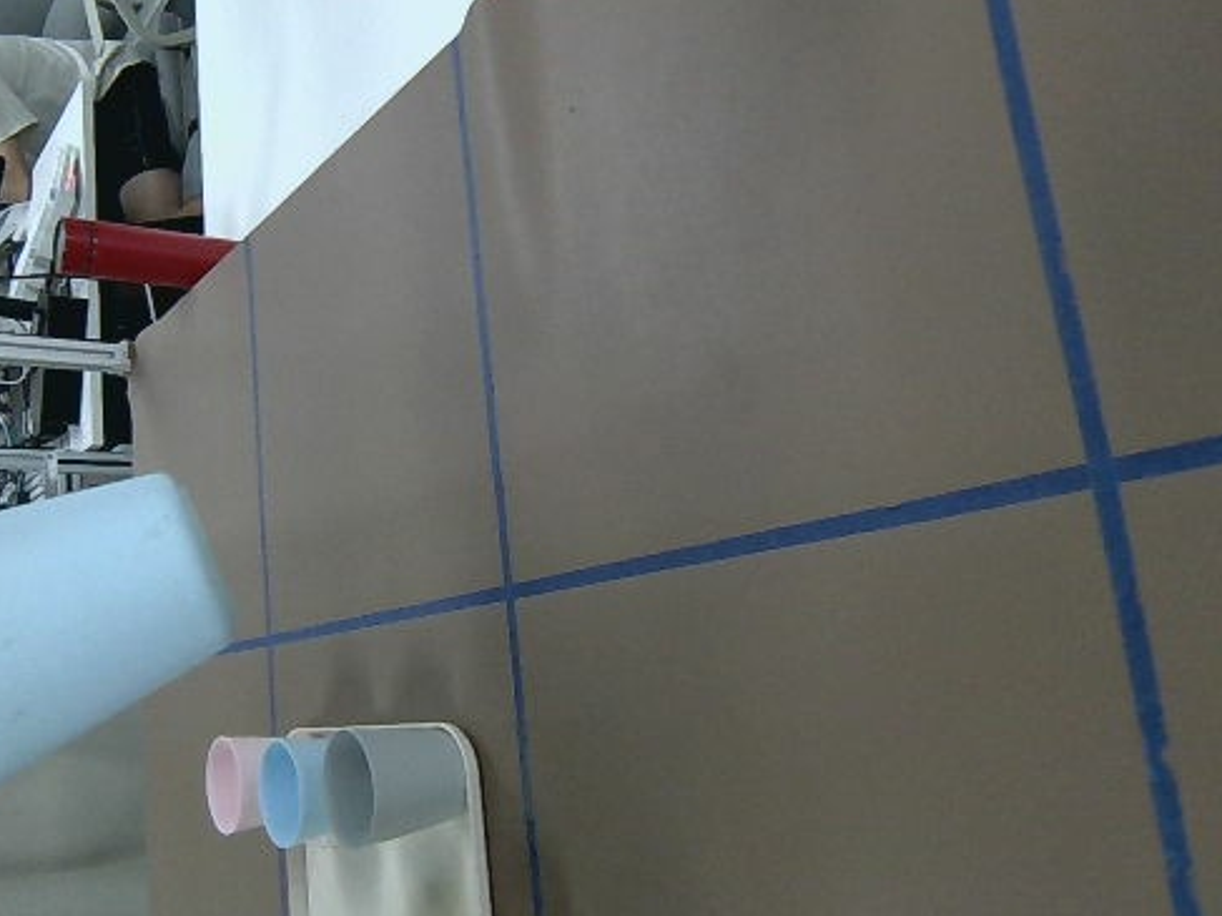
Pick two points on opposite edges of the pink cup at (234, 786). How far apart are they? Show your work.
Physical size: about 7.7 cm
Endpoints: (228, 834), (241, 735)
Apparent size = sqrt((241 - 228)^2 + (834 - 735)^2) = 100 px
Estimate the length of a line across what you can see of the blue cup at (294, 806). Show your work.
Physical size: about 7.2 cm
Endpoints: (294, 739), (294, 844)
Apparent size = 844 - 739 = 105 px
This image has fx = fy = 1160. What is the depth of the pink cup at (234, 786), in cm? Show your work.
Distance = focal length * physical size / apparent size = 1160 * 7.7 / 100 = 89.3 cm
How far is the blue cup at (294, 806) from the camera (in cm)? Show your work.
Distance = focal length * physical size / apparent size = 1160 * 7.2 / 105 = 79.5 cm
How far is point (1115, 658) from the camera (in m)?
0.429
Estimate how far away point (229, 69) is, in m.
1.497
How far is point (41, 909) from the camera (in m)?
1.785
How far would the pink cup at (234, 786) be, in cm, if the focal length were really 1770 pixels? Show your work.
Distance = focal length * physical size / apparent size = 1770 * 7.7 / 100 = 136.3 cm
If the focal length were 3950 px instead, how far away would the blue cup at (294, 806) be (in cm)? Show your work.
Distance = focal length * physical size / apparent size = 3950 * 7.2 / 105 = 270.9 cm
